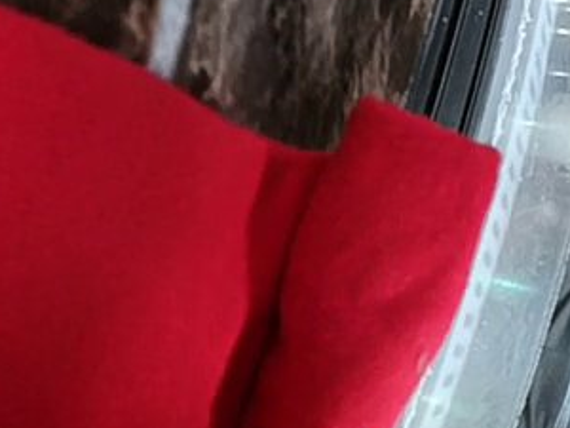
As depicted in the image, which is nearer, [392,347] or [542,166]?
[392,347]

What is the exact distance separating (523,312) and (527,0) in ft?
0.718

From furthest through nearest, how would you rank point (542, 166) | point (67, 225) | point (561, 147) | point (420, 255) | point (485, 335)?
point (561, 147), point (542, 166), point (485, 335), point (420, 255), point (67, 225)

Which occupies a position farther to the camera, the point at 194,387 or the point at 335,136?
the point at 335,136

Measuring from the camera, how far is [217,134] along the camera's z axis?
2.80 inches

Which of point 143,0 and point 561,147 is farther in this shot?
point 561,147

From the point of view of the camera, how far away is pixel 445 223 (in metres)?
0.075

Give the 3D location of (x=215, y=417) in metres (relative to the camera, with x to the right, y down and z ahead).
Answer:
(-0.008, 0.025, 0.077)

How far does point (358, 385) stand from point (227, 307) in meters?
0.018

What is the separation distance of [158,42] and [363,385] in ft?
0.148

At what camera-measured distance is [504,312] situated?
11.30 inches

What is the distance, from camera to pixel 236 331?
7.6cm

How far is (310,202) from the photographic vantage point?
7.7 cm

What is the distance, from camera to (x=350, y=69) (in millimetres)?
105

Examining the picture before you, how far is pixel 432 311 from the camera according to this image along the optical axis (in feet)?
0.249

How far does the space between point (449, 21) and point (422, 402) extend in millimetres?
109

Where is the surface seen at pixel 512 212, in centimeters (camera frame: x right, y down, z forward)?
(8.8, 0.0, 24.3)

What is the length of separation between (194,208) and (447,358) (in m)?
0.156

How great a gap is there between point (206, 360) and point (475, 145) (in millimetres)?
41

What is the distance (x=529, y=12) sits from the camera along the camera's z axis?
0.194 meters

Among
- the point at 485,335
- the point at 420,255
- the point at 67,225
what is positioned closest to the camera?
the point at 67,225

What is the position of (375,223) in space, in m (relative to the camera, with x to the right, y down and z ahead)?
(0.010, 0.001, 0.074)

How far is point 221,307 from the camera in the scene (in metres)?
0.074
